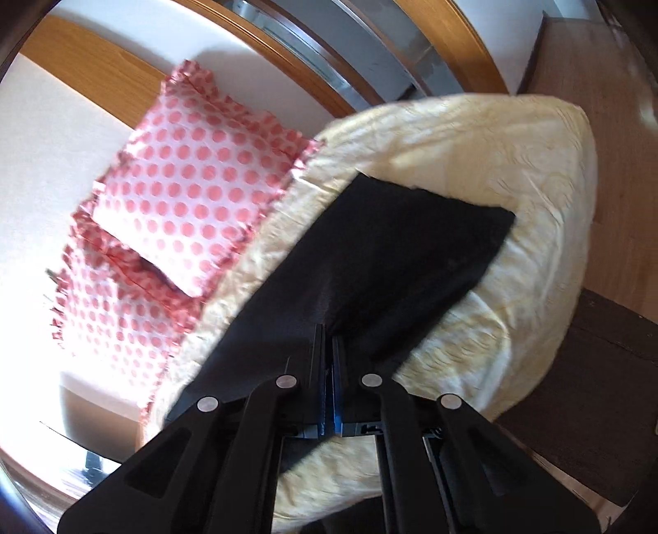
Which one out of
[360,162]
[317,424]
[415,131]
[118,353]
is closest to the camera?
[317,424]

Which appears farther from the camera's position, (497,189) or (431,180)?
(431,180)

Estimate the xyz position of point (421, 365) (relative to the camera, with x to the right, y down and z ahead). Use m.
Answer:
(0.050, 0.052, 0.123)

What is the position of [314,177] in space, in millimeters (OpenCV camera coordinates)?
(-22, -137, 365)

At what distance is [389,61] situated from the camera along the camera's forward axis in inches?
71.47

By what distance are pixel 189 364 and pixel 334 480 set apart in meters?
0.370

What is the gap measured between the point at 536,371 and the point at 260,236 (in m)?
0.395

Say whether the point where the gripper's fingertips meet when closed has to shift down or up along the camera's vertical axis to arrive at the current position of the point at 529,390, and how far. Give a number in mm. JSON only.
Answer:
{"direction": "down", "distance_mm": 19}

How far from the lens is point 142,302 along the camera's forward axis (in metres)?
0.466

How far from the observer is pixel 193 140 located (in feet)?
1.205

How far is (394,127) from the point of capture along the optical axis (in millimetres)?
270

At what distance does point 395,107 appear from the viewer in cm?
28.4

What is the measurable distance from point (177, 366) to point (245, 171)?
0.419m

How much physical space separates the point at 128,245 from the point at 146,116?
279 millimetres

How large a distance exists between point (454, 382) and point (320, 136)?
1.542ft

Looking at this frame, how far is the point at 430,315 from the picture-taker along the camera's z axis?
13.0 centimetres

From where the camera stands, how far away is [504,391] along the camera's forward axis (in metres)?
0.087

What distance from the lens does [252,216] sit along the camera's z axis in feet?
1.442

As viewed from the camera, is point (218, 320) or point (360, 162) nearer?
point (360, 162)

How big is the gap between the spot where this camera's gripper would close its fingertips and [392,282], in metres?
0.049

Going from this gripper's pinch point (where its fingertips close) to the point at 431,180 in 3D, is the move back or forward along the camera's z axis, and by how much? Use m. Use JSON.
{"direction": "forward", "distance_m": 0.055}

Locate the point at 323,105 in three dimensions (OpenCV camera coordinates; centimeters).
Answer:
(-1.5, -42.7, 56.7)

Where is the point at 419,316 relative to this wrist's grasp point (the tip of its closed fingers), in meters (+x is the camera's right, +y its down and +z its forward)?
(0.048, -0.010, 0.002)

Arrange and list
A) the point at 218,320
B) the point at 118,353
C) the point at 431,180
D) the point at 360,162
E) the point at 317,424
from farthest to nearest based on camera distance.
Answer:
the point at 118,353 > the point at 218,320 > the point at 360,162 > the point at 431,180 > the point at 317,424

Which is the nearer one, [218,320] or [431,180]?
[431,180]

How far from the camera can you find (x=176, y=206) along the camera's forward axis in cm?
39.0

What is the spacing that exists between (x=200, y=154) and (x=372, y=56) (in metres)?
2.327
